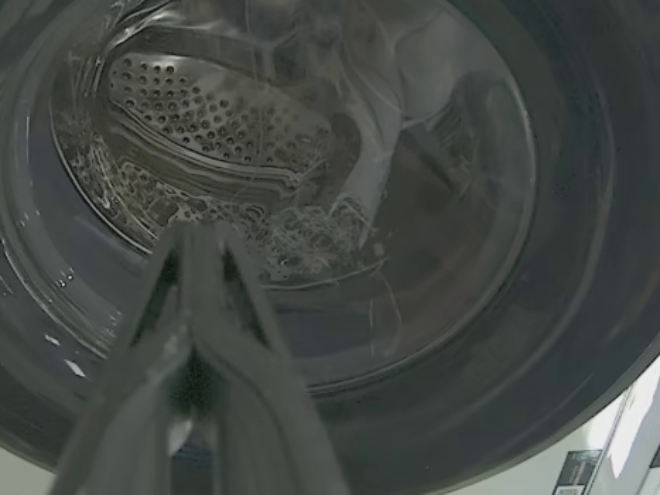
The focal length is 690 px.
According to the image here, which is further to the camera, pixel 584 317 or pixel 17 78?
pixel 584 317

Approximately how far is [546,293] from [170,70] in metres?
0.242

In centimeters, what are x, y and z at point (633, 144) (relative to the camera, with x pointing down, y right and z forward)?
(-4.8, 13.7, 34.7)

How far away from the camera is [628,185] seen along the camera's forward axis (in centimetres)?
36.0

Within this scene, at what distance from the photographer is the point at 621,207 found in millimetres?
368

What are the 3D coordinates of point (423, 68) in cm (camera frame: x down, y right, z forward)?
(-9.0, 4.5, 35.8)

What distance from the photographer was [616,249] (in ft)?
1.257

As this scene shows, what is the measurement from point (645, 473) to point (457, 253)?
27.1 cm

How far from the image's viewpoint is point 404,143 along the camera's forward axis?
400 millimetres

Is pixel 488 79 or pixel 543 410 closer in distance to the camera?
pixel 488 79

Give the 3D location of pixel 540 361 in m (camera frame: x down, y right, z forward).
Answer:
(0.066, 0.120, 0.437)

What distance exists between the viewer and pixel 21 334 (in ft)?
1.392

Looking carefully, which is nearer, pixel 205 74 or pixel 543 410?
pixel 205 74

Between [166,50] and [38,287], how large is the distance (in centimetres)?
17.5

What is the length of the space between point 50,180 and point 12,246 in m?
0.048

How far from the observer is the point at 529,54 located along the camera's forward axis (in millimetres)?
330

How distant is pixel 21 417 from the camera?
448 mm

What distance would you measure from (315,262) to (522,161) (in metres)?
0.145

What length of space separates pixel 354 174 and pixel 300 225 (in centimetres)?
5.0

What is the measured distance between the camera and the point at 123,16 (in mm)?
335

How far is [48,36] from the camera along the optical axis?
1.068 feet
